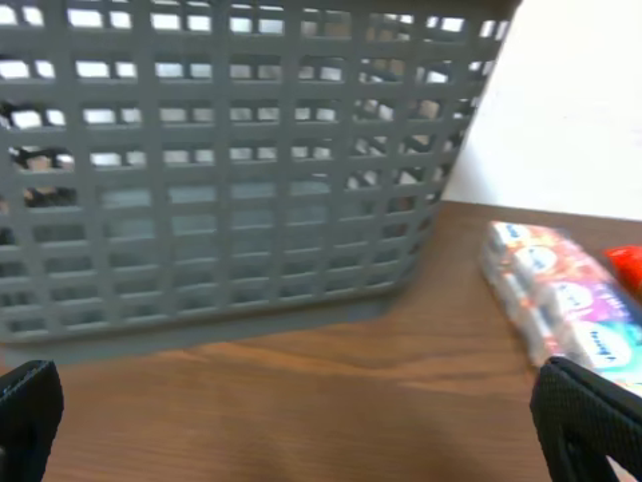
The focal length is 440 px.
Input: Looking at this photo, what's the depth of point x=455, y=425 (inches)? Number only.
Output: 11.7
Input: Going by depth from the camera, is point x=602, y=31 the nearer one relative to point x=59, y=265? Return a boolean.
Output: False
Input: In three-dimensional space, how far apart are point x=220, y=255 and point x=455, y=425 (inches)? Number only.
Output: 7.7
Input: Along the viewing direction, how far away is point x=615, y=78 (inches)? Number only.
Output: 21.0
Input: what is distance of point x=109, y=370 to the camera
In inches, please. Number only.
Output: 3.5
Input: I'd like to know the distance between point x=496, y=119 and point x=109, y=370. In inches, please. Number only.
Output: 22.8
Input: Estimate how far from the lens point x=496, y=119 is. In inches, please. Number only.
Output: 22.3
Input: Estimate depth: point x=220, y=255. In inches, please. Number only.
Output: 11.0
